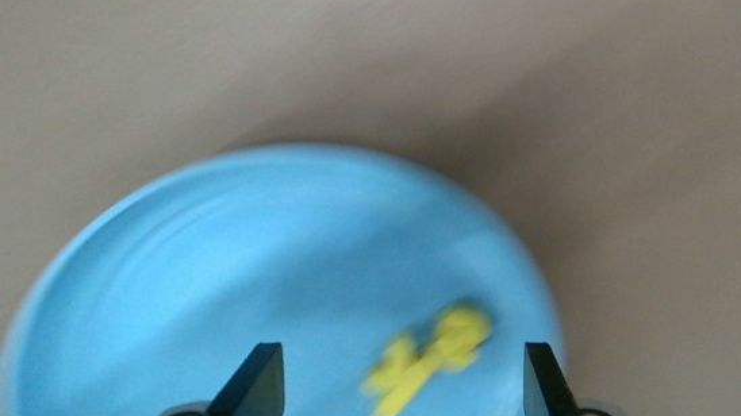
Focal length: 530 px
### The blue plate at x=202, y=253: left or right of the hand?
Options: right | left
left

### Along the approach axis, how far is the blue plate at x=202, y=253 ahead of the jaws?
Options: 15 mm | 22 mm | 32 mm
32 mm

